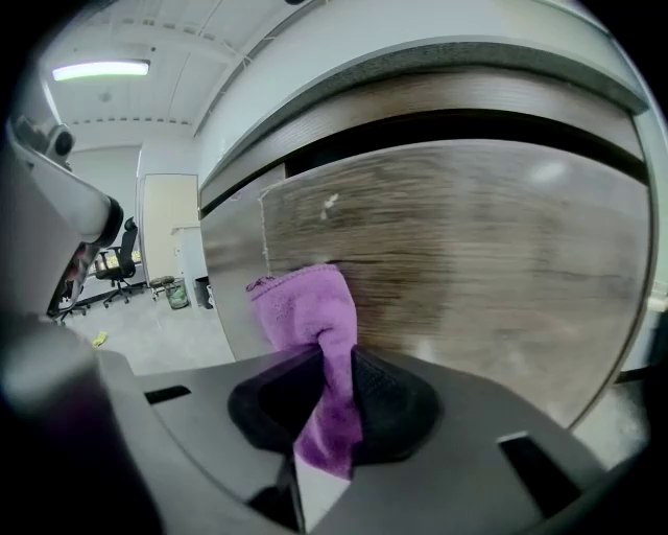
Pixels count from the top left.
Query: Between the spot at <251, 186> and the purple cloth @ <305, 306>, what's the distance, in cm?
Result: approx. 20.8 centimetres
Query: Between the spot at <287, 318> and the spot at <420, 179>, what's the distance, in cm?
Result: approx. 12.1 centimetres
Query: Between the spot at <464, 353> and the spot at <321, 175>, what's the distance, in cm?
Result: approx. 15.3 centimetres
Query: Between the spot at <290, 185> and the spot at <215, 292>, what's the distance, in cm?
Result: approx. 43.4 centimetres
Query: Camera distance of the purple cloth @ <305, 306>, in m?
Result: approx. 0.104 metres
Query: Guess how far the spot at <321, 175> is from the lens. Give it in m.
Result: approx. 0.100 metres
